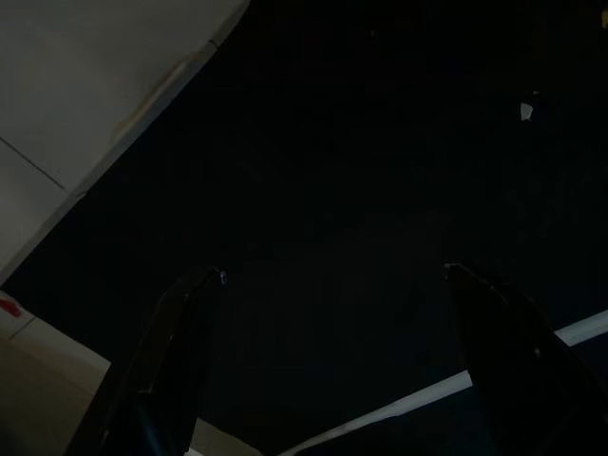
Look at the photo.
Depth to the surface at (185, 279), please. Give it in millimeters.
around 93 millimeters
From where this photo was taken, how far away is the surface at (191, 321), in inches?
around 3.1 inches
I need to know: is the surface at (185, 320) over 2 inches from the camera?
yes
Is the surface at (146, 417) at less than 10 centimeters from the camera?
yes
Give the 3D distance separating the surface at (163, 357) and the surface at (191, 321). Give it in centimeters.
around 1.2 centimeters
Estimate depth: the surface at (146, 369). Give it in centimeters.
around 6.6 centimeters
